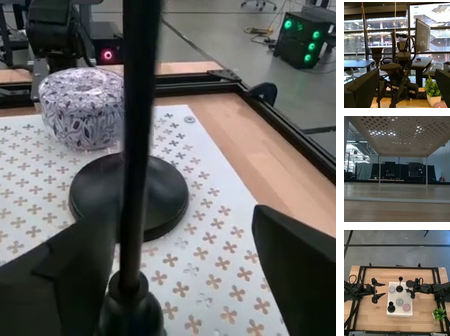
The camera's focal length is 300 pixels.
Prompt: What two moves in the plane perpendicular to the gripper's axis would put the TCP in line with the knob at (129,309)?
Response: left: 2.0 cm, down: 2.1 cm

